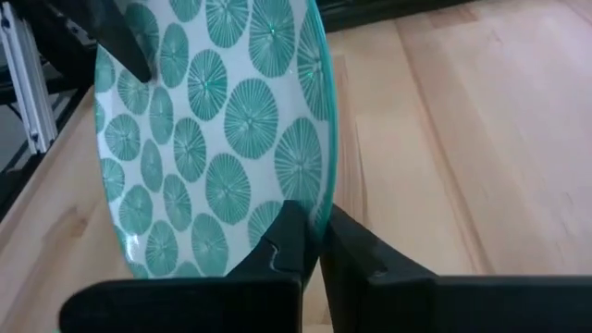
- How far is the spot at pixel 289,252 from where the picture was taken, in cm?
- That's 6.9 cm.
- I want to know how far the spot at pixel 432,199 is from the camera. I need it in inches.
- About 7.3 in from the camera.
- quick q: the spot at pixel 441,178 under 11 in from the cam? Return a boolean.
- True
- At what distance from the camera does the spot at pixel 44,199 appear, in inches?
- Its depth is about 10.6 in.
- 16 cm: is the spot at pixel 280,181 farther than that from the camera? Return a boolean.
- False
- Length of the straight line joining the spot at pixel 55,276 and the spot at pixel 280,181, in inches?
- 8.4 in or so.
